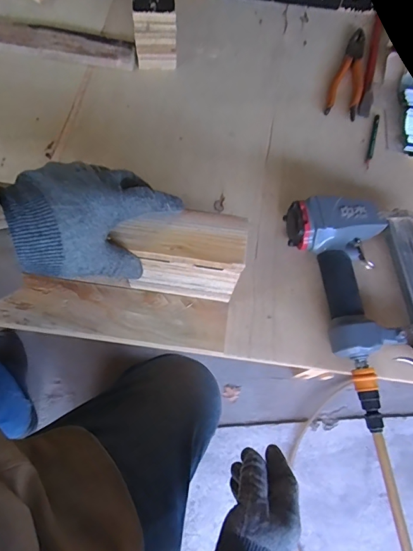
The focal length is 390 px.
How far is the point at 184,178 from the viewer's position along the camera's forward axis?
0.538 meters

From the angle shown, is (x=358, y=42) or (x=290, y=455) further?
(x=290, y=455)

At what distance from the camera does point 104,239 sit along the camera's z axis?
330 millimetres

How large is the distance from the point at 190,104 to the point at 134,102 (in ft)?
0.275

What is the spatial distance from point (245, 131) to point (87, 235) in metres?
0.357

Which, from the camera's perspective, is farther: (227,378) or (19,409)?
(227,378)

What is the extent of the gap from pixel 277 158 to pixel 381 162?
15.0 centimetres

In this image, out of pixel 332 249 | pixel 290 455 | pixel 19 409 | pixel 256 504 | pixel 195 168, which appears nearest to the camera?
pixel 256 504

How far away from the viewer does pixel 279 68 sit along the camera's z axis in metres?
0.628

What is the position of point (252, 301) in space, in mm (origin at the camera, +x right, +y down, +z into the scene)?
(57, 32, 483)

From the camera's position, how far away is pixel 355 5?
67.4 cm

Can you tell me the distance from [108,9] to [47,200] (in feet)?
1.736

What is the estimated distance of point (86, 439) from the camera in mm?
469

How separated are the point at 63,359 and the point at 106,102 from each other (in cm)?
67.3

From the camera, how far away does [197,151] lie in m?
0.556

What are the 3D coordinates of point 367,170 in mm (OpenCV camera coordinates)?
(233, -153, 562)

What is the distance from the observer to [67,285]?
452 mm

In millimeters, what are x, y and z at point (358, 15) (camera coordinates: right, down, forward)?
(269, -459, 684)

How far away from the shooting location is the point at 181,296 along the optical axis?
45.6cm

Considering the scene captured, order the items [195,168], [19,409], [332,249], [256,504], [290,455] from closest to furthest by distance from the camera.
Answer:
[256,504], [332,249], [195,168], [19,409], [290,455]

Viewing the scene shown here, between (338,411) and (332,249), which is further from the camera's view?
(338,411)

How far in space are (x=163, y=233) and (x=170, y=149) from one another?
23.3cm

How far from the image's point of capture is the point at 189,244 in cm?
37.3
